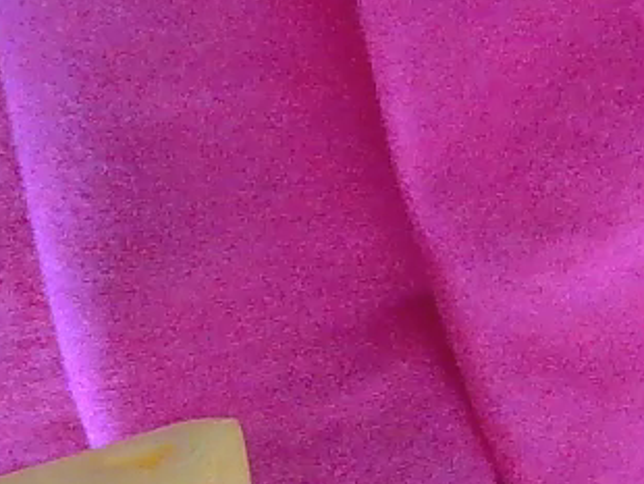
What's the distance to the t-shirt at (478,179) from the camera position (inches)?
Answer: 5.7 in.
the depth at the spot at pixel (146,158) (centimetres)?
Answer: 13.4 cm.
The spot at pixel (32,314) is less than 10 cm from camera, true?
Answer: No.
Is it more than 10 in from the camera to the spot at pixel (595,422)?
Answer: No.
